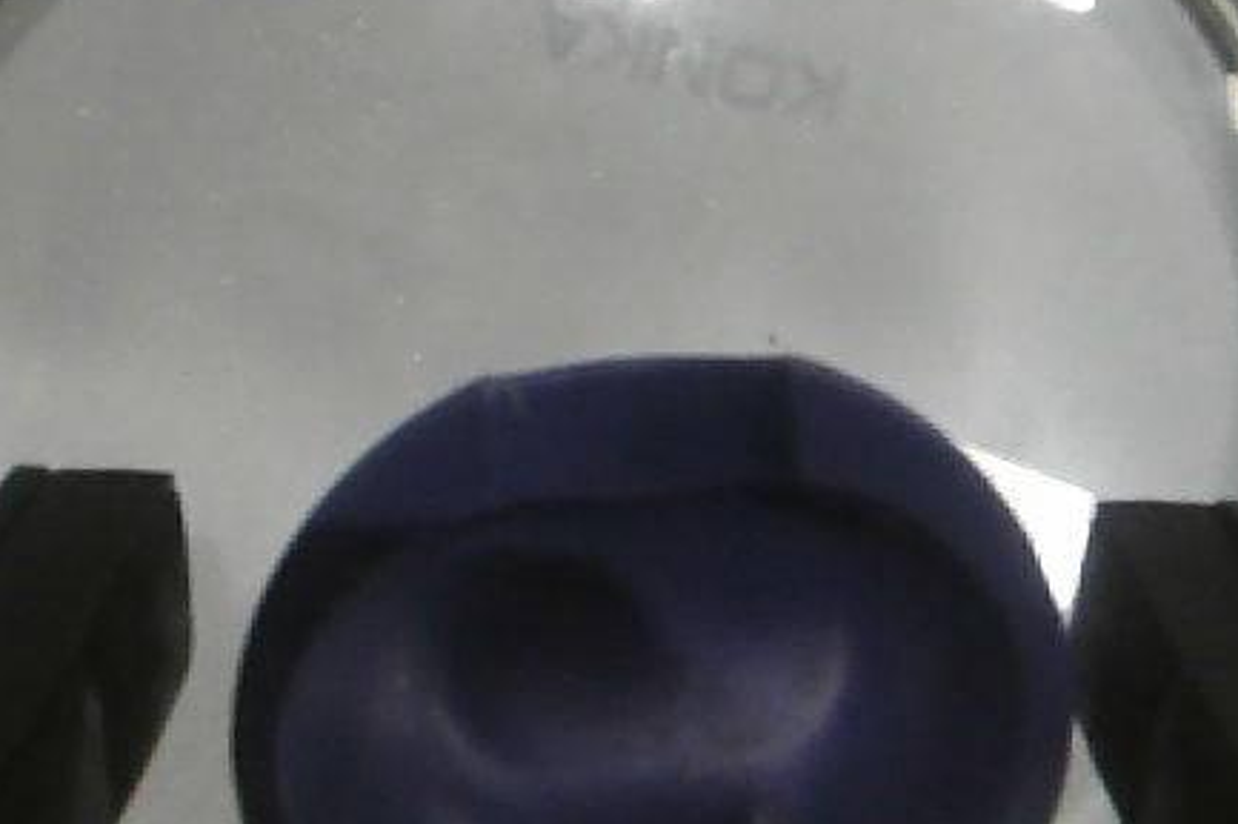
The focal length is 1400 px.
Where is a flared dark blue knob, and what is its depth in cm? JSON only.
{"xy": [664, 702], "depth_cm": 10.7}
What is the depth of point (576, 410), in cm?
9.9
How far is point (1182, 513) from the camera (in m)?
0.102
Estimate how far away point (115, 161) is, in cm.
14.9
